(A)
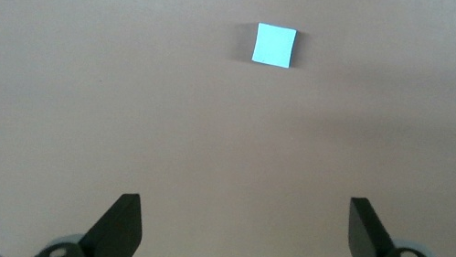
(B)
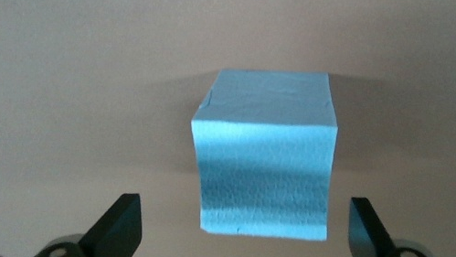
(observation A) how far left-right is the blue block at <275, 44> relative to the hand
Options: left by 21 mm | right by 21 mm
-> right by 21 mm
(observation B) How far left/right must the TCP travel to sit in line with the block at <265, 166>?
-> right by 9 mm
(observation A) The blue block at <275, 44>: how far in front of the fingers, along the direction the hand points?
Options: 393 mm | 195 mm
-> 393 mm
